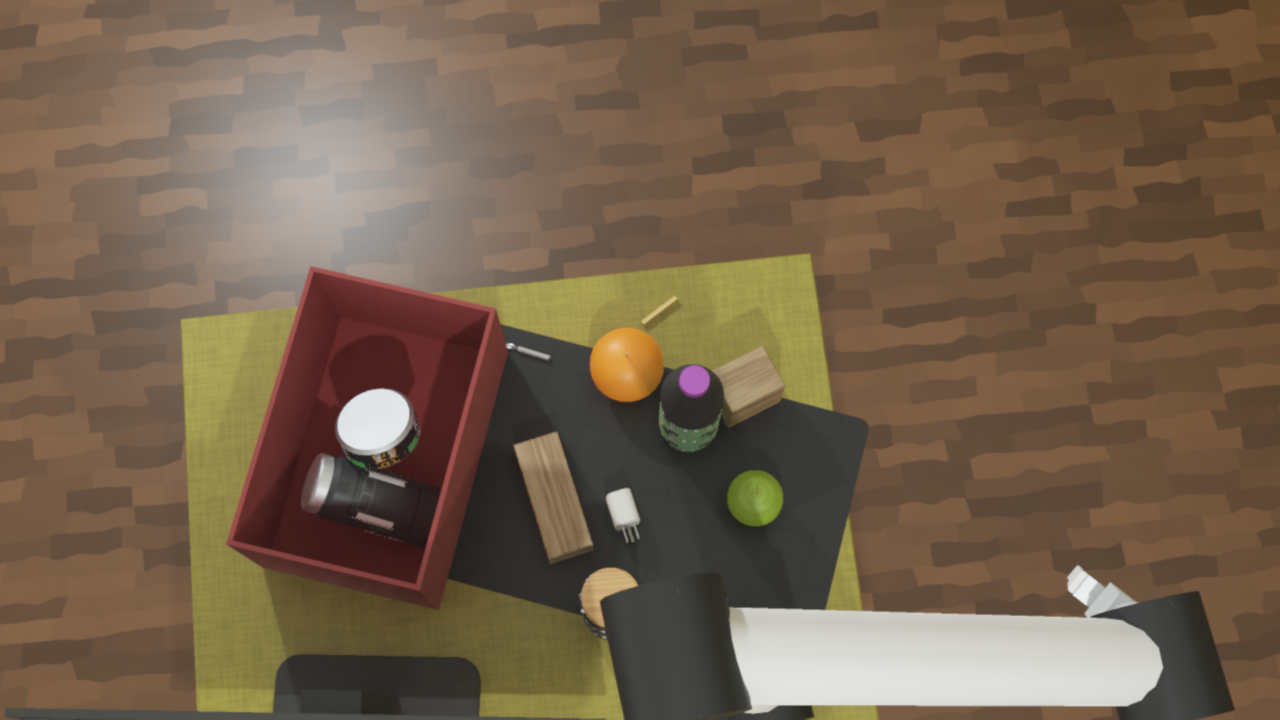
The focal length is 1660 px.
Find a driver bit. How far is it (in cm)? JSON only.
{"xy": [659, 311], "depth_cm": 188.9}
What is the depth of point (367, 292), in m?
1.759
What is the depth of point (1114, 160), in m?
2.741
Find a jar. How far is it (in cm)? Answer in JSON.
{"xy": [370, 499], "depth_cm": 173.8}
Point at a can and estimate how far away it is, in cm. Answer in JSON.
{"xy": [377, 428], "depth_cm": 173.4}
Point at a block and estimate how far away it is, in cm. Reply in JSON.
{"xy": [749, 386], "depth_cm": 179.5}
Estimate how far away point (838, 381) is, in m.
2.641
